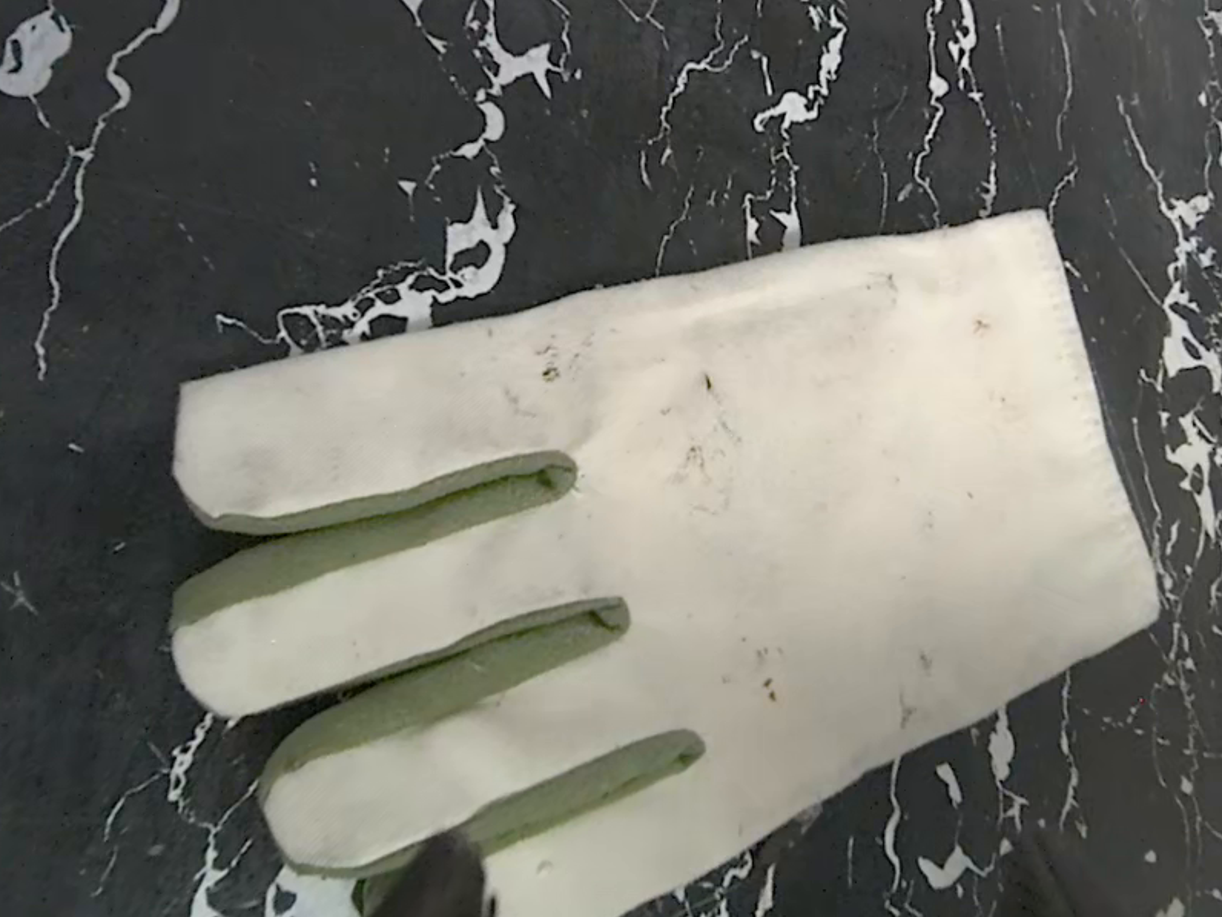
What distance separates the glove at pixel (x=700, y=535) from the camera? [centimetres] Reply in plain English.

About 26.3 cm from the camera.

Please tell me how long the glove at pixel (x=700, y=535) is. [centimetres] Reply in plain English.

Estimated 25.4 cm.

